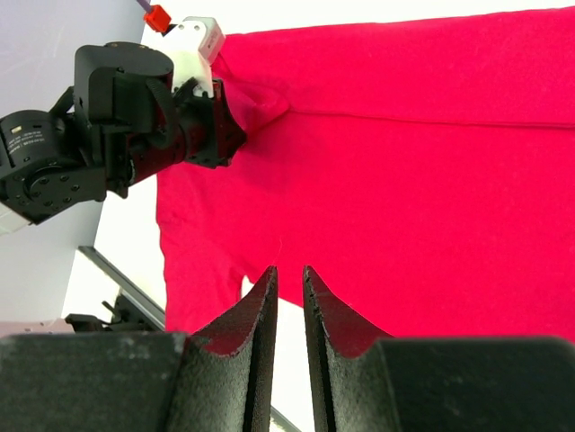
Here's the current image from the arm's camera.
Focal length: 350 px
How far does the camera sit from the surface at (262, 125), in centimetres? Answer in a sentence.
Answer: The camera is separated from the surface at (262, 125) by 47.8cm.
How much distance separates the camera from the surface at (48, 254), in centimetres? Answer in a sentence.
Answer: The estimated depth of the surface at (48, 254) from the camera is 74.1cm.
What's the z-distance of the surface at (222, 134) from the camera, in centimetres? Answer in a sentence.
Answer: The camera's distance to the surface at (222, 134) comes out to 40.0cm.
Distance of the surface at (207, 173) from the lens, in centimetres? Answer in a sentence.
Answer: The camera is separated from the surface at (207, 173) by 55.5cm.
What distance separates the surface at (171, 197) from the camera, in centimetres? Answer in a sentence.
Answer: From where the picture was taken, the surface at (171, 197) is about 60.4cm away.
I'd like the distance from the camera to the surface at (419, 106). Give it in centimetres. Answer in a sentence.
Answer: The distance from the camera to the surface at (419, 106) is 36.8cm.
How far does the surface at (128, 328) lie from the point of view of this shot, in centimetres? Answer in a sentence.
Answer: Looking through the camera, the surface at (128, 328) is about 59.9cm away.
